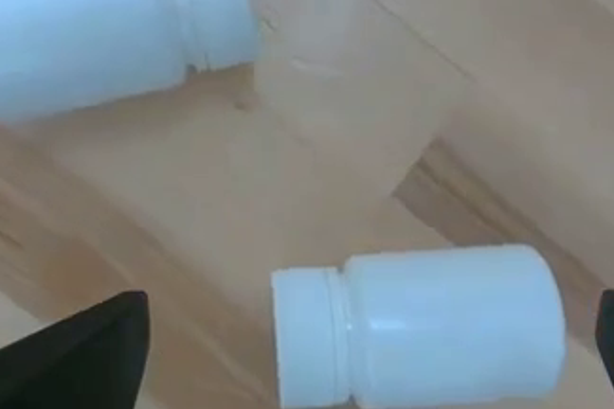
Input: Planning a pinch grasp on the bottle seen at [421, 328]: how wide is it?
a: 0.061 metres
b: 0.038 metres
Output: b
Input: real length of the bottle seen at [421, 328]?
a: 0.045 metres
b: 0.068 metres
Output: b
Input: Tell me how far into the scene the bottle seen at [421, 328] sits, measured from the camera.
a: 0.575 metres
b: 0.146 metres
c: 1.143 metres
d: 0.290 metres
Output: b
